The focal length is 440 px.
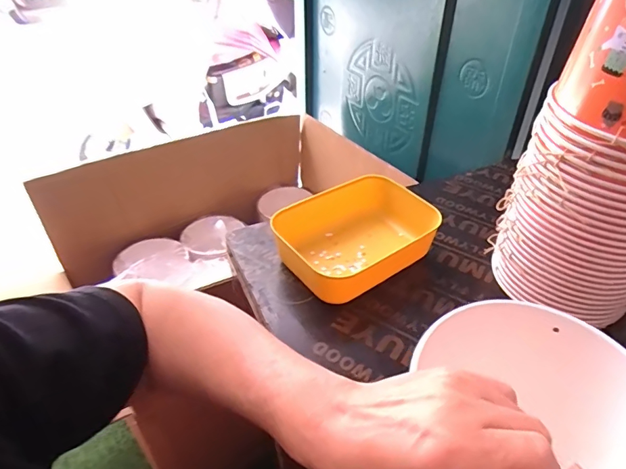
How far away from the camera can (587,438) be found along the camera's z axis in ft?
1.02

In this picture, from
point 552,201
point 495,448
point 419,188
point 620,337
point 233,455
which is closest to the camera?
point 495,448

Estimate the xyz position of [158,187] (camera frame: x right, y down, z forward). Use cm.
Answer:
(-38.0, -11.7, 113.1)

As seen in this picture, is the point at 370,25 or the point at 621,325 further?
the point at 370,25

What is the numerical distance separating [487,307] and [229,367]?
193mm

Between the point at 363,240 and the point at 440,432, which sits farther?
the point at 363,240

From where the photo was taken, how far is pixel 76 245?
1176mm

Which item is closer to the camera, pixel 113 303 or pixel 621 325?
pixel 113 303

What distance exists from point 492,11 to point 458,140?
23.7cm

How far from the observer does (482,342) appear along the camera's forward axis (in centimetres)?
33.4

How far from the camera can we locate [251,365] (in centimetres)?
28.2

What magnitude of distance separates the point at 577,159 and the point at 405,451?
31.4 centimetres

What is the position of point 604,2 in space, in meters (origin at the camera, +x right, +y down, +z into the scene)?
(0.247, -0.198, 0.352)

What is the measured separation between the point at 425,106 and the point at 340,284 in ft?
1.91

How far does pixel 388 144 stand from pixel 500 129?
0.34m

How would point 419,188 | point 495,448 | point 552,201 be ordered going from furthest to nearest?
point 419,188, point 552,201, point 495,448

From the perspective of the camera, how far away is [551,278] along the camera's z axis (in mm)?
466

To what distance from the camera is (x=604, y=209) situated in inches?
15.59

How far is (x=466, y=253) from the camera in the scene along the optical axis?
0.57 m

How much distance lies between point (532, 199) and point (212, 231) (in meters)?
0.87

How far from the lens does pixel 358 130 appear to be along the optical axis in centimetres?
115.4

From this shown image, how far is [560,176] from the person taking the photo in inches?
15.50

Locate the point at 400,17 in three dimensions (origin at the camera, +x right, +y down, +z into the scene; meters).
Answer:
(0.186, -0.461, 0.918)
